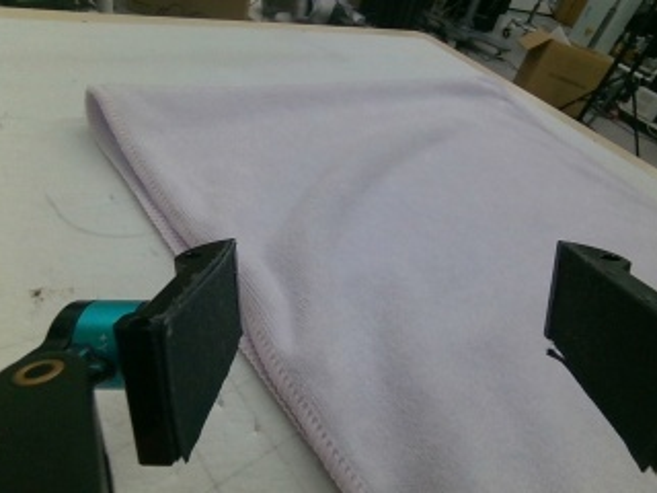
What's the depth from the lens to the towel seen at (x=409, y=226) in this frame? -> 9.5in
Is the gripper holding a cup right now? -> No, there is no cup in the gripper.
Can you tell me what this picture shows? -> A pale lavender cloth lies folded on a white tabletop between the black jaws of a gripper, with a cluttered room in the background.
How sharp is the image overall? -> Slightly soft and grainy.
